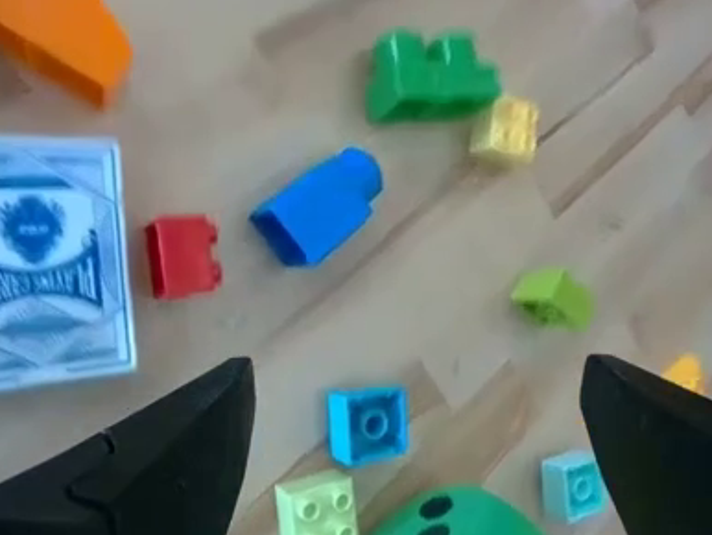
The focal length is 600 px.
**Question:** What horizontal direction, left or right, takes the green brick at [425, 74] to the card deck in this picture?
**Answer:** left

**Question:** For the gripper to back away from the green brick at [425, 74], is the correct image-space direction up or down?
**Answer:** down

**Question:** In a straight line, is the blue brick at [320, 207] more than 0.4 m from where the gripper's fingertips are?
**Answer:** No.

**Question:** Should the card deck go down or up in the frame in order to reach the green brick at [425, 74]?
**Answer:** up

